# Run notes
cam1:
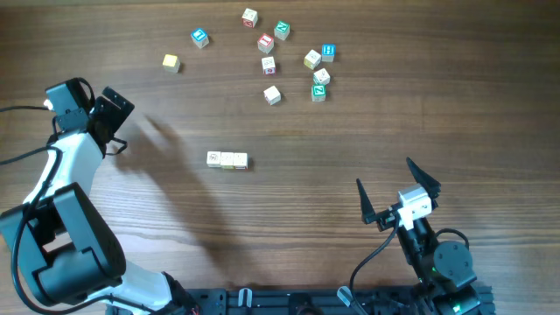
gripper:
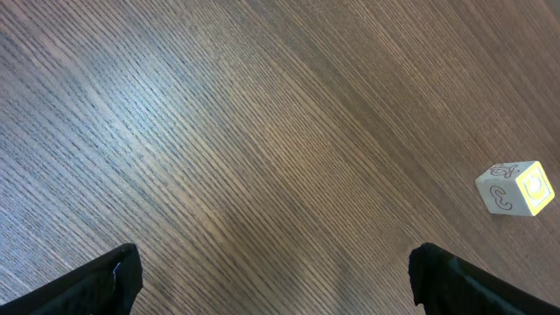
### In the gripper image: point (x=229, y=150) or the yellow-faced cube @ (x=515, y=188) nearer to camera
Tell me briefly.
That's point (x=229, y=150).

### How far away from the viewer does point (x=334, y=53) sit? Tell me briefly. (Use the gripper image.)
About 0.208 metres.

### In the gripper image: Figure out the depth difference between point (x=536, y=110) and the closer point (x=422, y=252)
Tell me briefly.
Point (x=536, y=110) is 0.176 metres farther back.

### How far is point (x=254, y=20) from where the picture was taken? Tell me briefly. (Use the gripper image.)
I'd estimate 0.192 metres.

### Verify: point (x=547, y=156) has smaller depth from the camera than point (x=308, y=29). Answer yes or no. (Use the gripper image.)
No

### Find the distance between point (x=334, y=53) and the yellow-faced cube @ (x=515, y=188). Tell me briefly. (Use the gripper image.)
Around 0.164 metres, point to point.

